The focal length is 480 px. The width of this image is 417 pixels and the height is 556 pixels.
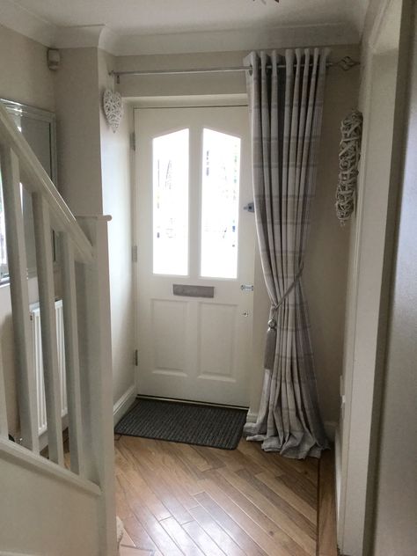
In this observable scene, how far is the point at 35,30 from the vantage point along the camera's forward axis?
2.67 meters

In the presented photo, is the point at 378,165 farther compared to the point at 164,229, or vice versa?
the point at 164,229

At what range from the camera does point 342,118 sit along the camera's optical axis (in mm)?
2834

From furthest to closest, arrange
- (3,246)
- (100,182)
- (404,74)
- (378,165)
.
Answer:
(100,182)
(3,246)
(378,165)
(404,74)

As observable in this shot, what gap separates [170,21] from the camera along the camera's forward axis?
2.68 metres

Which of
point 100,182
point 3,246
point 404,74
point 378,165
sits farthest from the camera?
point 100,182

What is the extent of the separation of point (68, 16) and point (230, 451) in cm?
268

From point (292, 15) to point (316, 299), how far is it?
1.62 meters

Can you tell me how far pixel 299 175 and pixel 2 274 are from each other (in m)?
1.72

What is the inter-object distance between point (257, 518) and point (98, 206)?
196 cm

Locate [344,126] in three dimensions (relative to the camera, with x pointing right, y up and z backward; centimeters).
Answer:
(63, 70, -224)

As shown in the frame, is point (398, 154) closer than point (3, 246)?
Yes

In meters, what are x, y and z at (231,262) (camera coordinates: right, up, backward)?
(0.16, 0.11, -3.39)

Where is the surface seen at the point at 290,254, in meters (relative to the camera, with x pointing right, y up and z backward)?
(0.49, 0.14, -2.90)

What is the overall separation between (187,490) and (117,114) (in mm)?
2256

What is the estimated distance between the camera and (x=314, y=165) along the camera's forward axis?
2.80m

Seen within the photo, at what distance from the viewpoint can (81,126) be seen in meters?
2.94

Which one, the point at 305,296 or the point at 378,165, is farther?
the point at 305,296

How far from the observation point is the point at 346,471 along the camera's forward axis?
212 cm

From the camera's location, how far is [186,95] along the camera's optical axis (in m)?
3.05

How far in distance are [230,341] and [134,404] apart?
870 millimetres

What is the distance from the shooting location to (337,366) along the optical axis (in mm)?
3076

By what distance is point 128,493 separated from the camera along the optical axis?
261cm
